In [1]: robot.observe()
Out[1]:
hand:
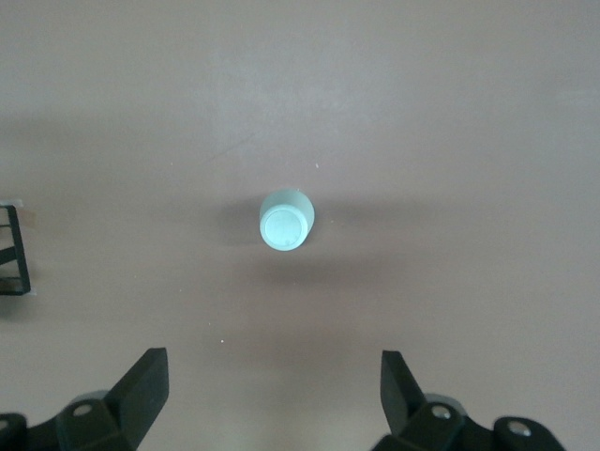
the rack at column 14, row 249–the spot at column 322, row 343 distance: 463 millimetres
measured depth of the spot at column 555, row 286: 529 millimetres
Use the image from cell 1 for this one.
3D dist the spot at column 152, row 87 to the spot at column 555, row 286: 632 millimetres
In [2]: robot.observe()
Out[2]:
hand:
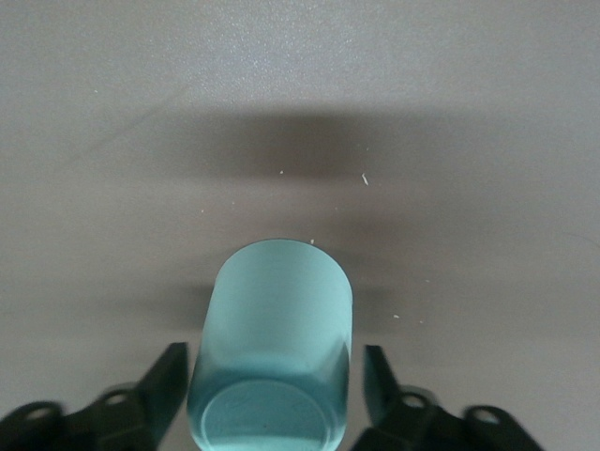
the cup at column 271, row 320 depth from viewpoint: 135 millimetres
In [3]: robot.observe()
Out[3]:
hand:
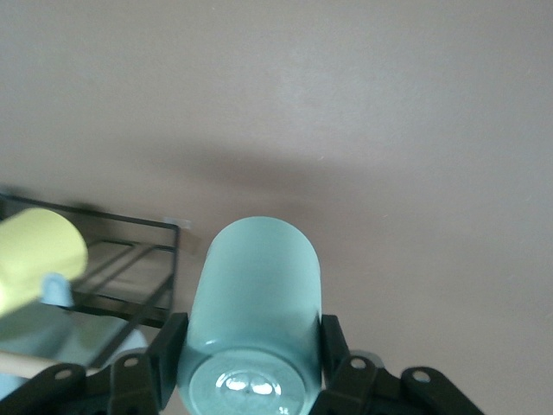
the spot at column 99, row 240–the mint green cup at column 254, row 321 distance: 335 millimetres
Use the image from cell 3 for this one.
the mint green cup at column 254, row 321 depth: 127 millimetres
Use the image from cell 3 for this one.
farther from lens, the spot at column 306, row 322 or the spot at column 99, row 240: the spot at column 99, row 240
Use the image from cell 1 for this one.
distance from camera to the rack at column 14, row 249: 507 millimetres
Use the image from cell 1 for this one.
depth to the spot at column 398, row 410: 121 millimetres
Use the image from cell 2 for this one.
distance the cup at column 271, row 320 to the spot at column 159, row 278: 90 millimetres
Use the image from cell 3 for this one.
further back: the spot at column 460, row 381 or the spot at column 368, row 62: the spot at column 460, row 381
